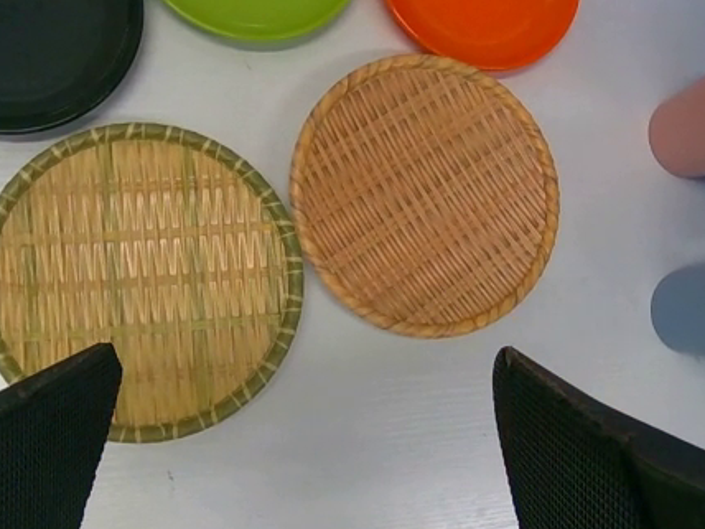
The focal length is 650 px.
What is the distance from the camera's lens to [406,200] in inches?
16.24

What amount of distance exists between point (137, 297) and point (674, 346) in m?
0.362

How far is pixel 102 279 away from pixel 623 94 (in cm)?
37.8

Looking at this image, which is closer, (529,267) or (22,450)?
(22,450)

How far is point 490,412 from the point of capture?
1.388ft

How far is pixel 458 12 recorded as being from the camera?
43.7cm

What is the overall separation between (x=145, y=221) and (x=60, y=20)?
12.6cm

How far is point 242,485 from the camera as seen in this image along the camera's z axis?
1.237 feet

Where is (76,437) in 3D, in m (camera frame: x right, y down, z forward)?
(-0.053, 0.033, 0.120)

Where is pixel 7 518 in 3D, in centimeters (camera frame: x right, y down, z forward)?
(-5.2, 3.8, 9.4)

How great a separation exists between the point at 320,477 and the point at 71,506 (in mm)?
286

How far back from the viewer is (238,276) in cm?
37.8

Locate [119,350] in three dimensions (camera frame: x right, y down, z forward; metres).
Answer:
(-0.131, 0.048, 0.357)

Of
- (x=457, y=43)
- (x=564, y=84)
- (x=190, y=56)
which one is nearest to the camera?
(x=190, y=56)

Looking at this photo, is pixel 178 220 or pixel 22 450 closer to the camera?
pixel 22 450

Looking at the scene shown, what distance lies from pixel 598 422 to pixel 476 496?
345 mm

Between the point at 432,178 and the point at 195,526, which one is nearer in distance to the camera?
the point at 195,526

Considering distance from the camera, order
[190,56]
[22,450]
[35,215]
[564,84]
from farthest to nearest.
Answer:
[564,84], [190,56], [35,215], [22,450]

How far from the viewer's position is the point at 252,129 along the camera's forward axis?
15.70 inches

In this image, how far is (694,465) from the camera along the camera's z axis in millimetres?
81

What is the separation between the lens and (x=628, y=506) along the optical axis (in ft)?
0.263

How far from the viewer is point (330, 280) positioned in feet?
1.249

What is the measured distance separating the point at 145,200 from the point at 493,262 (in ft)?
0.714
